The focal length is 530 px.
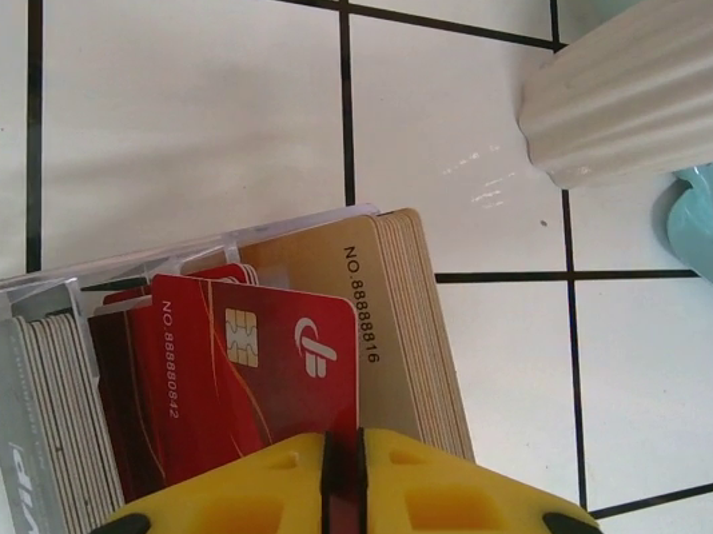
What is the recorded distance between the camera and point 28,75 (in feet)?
0.488

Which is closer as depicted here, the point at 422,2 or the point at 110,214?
the point at 110,214

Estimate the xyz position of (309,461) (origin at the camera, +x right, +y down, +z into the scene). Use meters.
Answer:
(-0.007, 0.028, 0.077)

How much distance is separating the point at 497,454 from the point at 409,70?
0.496ft

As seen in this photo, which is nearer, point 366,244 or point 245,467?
point 245,467

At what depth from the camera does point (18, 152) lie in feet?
0.480

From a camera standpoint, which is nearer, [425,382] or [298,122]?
[425,382]

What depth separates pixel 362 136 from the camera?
19.1 centimetres

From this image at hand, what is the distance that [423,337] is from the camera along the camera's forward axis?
11.1cm

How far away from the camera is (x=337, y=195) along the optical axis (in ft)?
0.610

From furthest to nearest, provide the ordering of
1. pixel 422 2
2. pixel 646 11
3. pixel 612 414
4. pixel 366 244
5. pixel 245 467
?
pixel 612 414, pixel 422 2, pixel 646 11, pixel 366 244, pixel 245 467

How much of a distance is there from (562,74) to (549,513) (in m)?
0.180

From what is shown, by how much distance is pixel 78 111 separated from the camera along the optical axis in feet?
0.504

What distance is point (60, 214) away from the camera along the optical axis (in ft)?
0.492

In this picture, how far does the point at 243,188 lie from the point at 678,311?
209 millimetres

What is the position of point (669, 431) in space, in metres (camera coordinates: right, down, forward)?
(0.142, 0.075, 0.244)

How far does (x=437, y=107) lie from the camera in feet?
0.672

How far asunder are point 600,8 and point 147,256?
21.2 centimetres

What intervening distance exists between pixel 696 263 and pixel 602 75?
121mm

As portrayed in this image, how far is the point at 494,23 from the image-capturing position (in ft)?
0.719

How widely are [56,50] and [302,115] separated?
0.078 meters

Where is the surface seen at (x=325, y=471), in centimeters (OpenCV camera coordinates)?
(-0.5, 2.9, 7.5)

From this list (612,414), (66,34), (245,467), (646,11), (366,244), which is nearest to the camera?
(245,467)
